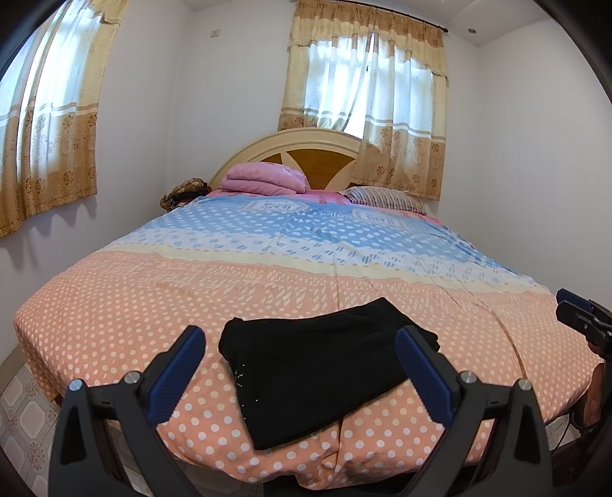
[INFO] the bed at pixel 115,306 camera range: 34.0 cm
[INFO] depth at the striped pillow at pixel 386,197: 159.1 cm
[INFO] range to the spot at pixel 360,206: 146.6 cm
